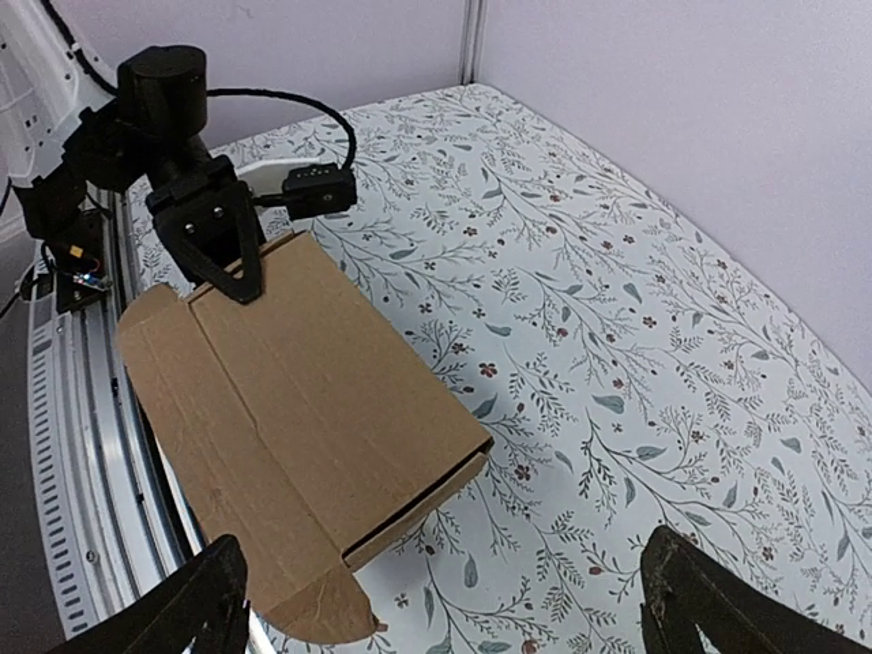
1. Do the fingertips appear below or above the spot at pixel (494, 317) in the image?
The fingertips appear below the spot at pixel (494, 317) in the image.
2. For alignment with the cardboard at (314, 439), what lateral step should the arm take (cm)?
The lateral move that lines the hand up with the cardboard is 6.1 centimeters to the left.
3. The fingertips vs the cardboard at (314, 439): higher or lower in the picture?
The fingertips are lower in the picture.
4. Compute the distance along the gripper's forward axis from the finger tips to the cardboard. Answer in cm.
The cardboard lies ahead of the gripper tips, along the gripper axis, by 11.0 centimeters.
